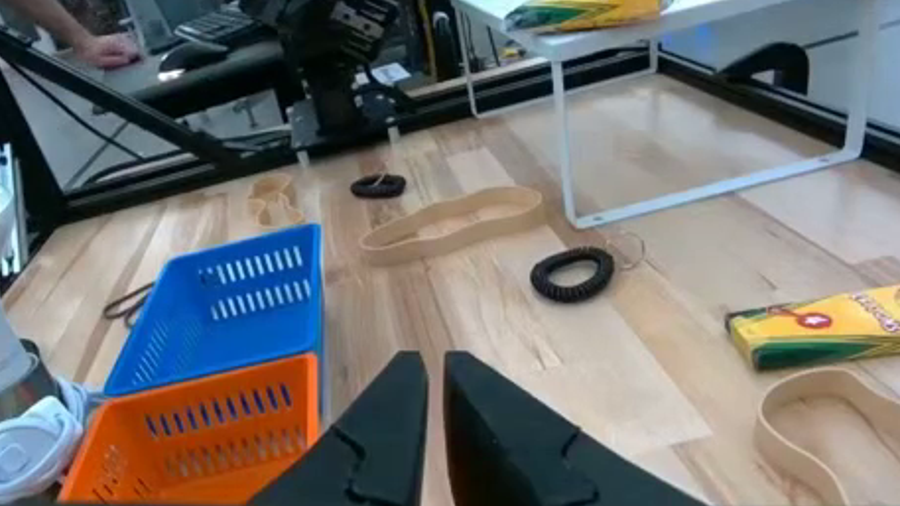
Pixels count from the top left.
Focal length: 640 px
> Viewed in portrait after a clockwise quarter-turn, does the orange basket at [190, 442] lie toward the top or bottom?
top
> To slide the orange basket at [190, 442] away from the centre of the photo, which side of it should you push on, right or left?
right
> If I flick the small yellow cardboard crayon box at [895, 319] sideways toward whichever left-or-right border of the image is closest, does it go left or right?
right
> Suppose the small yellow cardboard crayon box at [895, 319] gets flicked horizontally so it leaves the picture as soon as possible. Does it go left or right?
right
